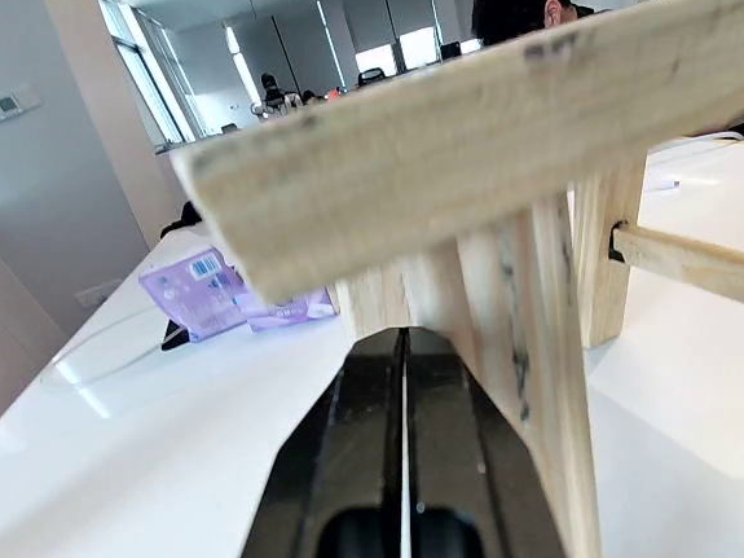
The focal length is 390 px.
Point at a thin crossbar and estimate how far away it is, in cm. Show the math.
Position in the image: (704, 263)
Edges: (700, 288), (711, 244)
Size in the image = sqrt((711 - 700)**2 + (288 - 244)**2) = 45 px
True size ~ 2.1 cm
Distance = focal length * true size / size in the image = 390 * 2.1 / 45 = 18.2 cm
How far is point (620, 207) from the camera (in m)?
0.239
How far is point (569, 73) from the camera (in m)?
0.073
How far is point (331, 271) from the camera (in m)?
0.072
